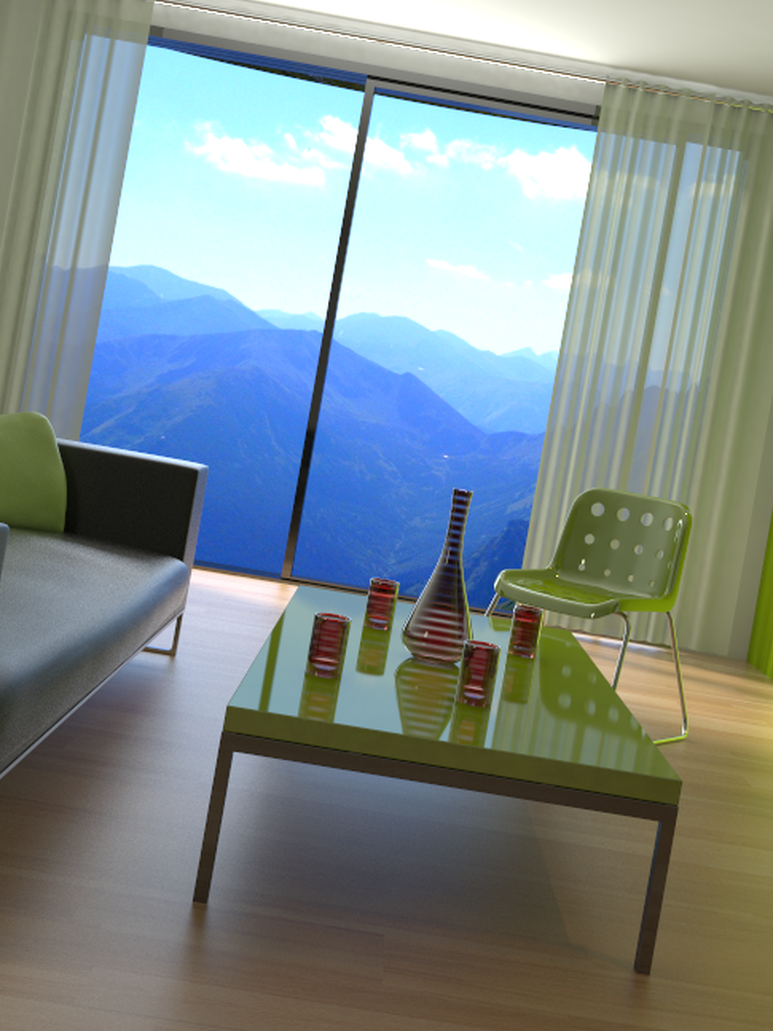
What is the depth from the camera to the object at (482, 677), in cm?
284.9
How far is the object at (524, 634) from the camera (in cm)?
356.3
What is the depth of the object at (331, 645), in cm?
287.7
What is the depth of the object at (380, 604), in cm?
360.7
